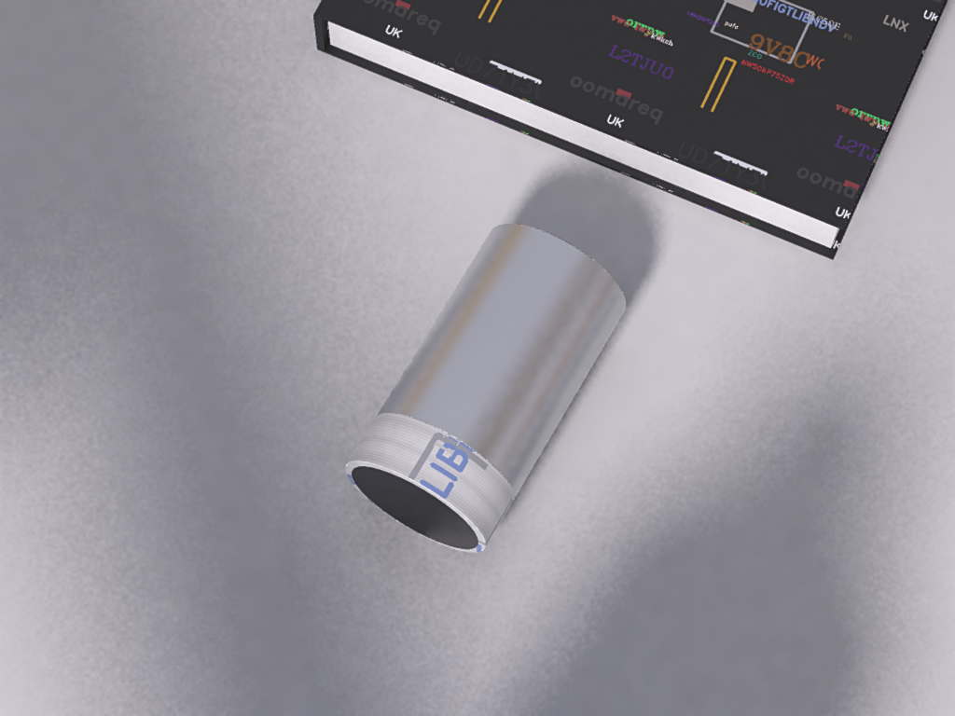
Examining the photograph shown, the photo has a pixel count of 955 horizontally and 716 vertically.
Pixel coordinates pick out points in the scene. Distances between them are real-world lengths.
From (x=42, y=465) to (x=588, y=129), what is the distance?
0.139 metres

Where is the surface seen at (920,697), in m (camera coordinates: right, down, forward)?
(0.091, 0.069, 0.494)

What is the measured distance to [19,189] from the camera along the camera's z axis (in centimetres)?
53.7

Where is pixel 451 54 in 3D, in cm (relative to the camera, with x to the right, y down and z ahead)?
(-0.6, -6.7, 53.2)

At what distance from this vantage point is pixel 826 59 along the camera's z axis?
1.744 ft

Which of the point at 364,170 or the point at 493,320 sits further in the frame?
the point at 364,170

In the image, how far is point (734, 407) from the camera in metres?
0.518

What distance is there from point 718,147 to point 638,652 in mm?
111

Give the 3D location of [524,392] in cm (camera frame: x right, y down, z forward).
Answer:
(0.9, 0.7, 48.7)

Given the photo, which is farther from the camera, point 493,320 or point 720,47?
point 720,47

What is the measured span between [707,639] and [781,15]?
140 millimetres

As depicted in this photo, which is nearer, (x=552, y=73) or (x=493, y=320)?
(x=493, y=320)

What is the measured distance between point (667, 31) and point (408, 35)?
0.057 metres

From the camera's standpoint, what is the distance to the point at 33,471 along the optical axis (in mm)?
512

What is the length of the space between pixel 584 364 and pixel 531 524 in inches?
1.44

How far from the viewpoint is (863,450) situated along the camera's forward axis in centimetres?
51.5

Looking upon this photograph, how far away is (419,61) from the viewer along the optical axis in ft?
1.766

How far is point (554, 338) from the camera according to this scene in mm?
491

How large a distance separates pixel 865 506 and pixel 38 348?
18.0 centimetres

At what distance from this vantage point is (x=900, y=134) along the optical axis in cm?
54.3

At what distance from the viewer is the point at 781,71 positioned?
53.0cm
